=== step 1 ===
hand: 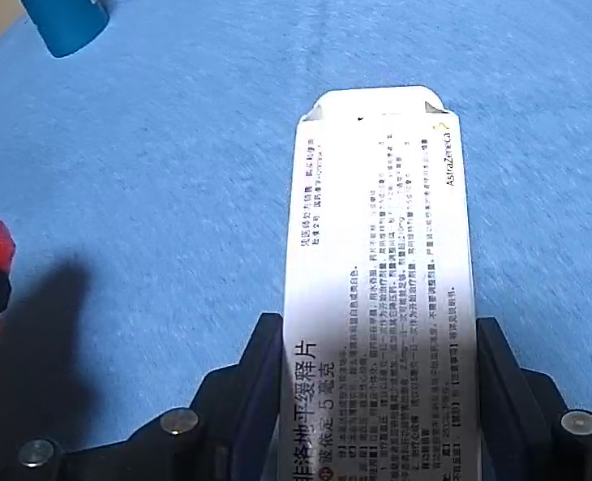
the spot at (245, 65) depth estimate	304 millimetres
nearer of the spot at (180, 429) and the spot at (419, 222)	the spot at (180, 429)
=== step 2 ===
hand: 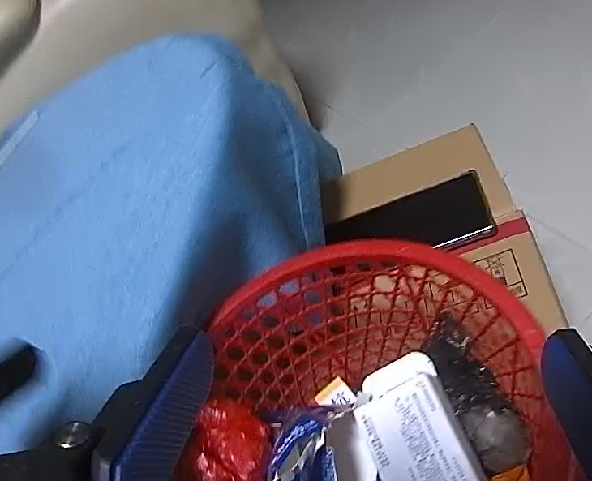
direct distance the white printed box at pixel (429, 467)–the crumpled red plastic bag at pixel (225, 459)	121 millimetres
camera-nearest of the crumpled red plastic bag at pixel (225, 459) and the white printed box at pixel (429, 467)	the white printed box
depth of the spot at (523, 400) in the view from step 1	82 millimetres
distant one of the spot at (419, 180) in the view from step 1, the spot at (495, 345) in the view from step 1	the spot at (419, 180) in the view from step 1
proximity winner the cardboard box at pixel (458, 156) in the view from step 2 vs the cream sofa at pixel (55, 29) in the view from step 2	the cardboard box
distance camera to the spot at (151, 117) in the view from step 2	474 millimetres
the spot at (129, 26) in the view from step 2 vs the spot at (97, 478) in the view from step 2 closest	the spot at (97, 478) in the view from step 2
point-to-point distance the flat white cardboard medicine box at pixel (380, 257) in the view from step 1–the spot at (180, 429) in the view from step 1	62 millimetres
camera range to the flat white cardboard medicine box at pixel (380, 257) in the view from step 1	118 millimetres
